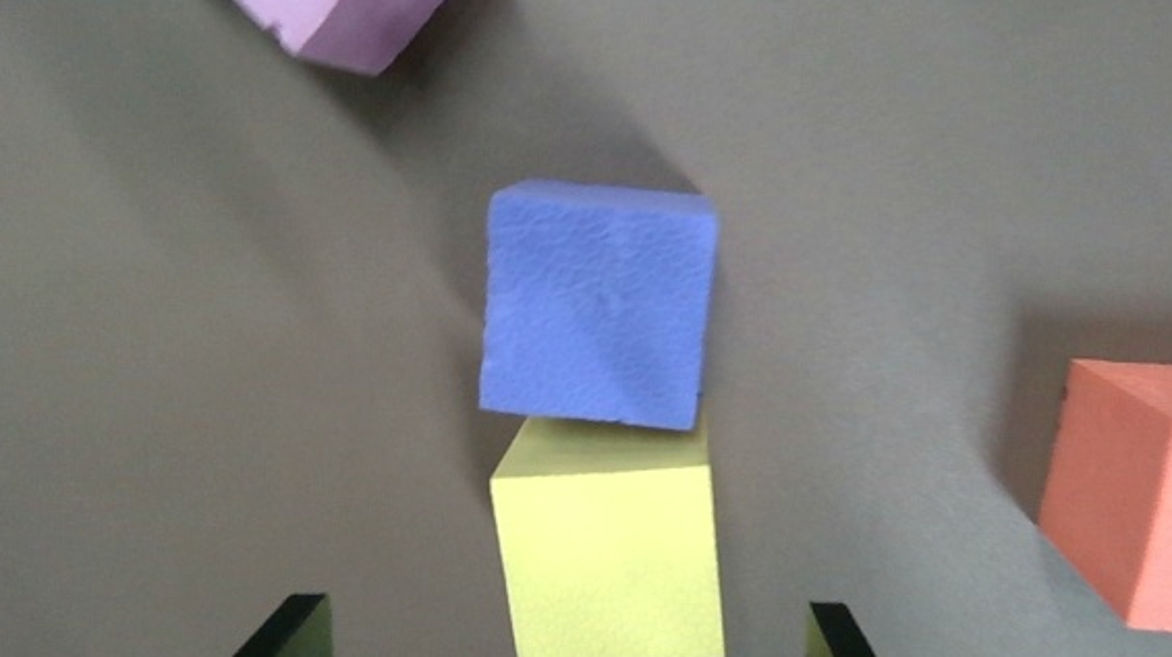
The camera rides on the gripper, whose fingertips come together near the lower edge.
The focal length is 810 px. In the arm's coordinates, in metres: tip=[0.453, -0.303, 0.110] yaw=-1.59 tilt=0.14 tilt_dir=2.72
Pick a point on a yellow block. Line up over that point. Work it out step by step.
Yellow block: pixel (602, 506)
Spot straight below the gripper: (594, 519)
Gap right in the picture ≈ 0.002 m
Gap up in the picture ≈ 0.004 m
Picture right, in the arm's axes = (cos(yaw), sin(yaw)) = (cos(-1.59), sin(-1.59)) = (-0.019, -1.000)
Picture up, in the arm's axes = (-sin(yaw), cos(yaw)) = (1.000, -0.019)
Move = gap right × picture right + gap up × picture up = 0.002 × (-0.019, -1.000) + 0.004 × (1.000, -0.019) = (0.004, -0.002) m
Target = tip + move = (0.453, -0.303) + (0.004, -0.002) = (0.457, -0.305) m
Distance to move = √(0.004² + (-0.002)²) = 0.004 m
Lined up already (within 0.02 m)? 0.004 < 0.02, so yes
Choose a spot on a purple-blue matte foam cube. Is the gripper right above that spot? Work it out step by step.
Purple-blue matte foam cube: pixel (598, 303)
Spot straight below the gripper: (594, 519)
Gap right in the picture ≈ 0.002 m
Gap up in the picture ≈ 0.060 m
Picture right, in the arm's axes = (cos(yaw), sin(yaw)) = (cos(-1.59), sin(-1.59)) = (-0.019, -1.000)
Picture up, in the arm's axes = (-sin(yaw), cos(yaw)) = (1.000, -0.019)
Move = gap right × picture right + gap up × picture up = 0.002 × (-0.019, -1.000) + 0.060 × (1.000, -0.019) = (0.060, -0.003) m
Target = tip + move = (0.453, -0.303) + (0.060, -0.003) = (0.513, -0.306) m
Distance to move = √(0.060² + (-0.003)²) = 0.060 m
Lined up (within 0.02 m)? 0.060 ≥ 0.02, so no
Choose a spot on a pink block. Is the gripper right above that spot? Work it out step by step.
Pink block: pixel (1160, 504)
Spot straight below the gripper: (594, 519)
Gap right in the picture ≈ 0.152 m
Gap up in the picture ≈ 0.004 m
Picture right, in the arm's axes = (cos(yaw), sin(yaw)) = (cos(-1.59), sin(-1.59)) = (-0.019, -1.000)
Picture up, in the arm's axes = (-sin(yaw), cos(yaw)) = (1.000, -0.019)
Move = gap right × picture right + gap up × picture up = 0.152 × (-0.019, -1.000) + 0.004 × (1.000, -0.019) = (0.001, -0.152) m
Target = tip + move = (0.453, -0.303) + (0.001, -0.152) = (0.454, -0.455) m
Distance to move = √(0.001² + (-0.152)²) = 0.152 m
Lined up (within 0.02 m)? 0.152 ≥ 0.02, so no
